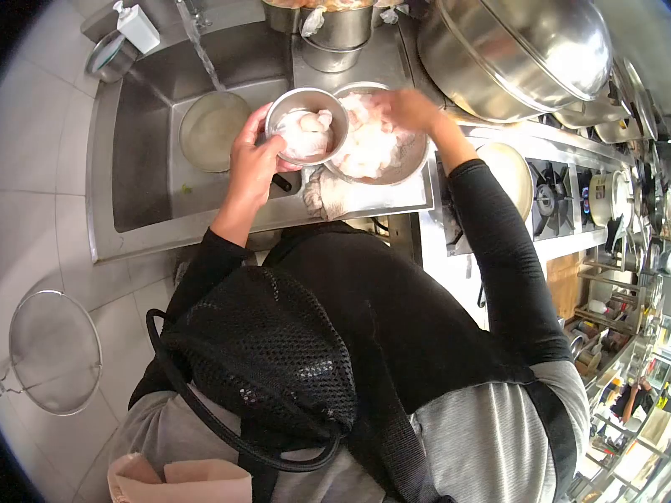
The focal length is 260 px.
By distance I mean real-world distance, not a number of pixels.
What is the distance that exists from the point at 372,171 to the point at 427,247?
30.2 cm

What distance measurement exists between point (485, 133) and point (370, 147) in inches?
25.71

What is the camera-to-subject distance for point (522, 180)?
603 mm

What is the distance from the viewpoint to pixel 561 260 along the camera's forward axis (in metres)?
1.586

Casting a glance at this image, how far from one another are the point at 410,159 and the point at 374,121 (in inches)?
4.25

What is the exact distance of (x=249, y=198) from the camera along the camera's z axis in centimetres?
31.4

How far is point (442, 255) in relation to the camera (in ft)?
2.239

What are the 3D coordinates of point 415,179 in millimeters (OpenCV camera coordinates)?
(180, -164, 553)

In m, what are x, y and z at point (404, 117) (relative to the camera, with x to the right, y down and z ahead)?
(0.106, -0.215, 0.363)

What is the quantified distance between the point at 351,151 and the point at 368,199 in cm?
11.2

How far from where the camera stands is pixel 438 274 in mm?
684

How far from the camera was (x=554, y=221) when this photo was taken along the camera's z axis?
0.733 m

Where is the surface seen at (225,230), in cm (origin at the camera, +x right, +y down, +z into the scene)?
(-14.3, -2.8, 31.4)

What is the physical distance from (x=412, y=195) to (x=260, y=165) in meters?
0.371

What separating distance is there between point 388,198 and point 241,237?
337 millimetres

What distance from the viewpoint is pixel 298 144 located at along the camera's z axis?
38.2 centimetres

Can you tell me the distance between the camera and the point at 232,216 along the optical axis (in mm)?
311

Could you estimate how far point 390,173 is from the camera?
1.621ft
